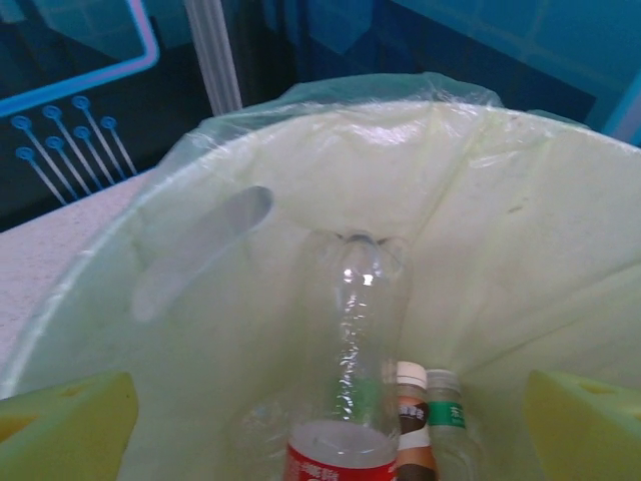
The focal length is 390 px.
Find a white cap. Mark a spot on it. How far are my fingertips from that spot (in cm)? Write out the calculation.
Where the fingertips would meet: at (327, 390), depth: about 9.3 cm
White cap: at (439, 378), depth: about 31.4 cm
Ahead = object depth - fingertip depth = 31.4 - 9.3 = 22.1 cm
Right of the fingertips: about 9.3 cm
Down from the fingertips: about 7.3 cm
Total distance = sqrt(ahead^2 + right^2 + down^2) = sqrt(22.1^2 + 9.3^2 + 7.3^2) = 25.1 cm
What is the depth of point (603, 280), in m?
0.192
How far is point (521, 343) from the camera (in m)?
0.251
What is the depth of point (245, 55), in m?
0.513
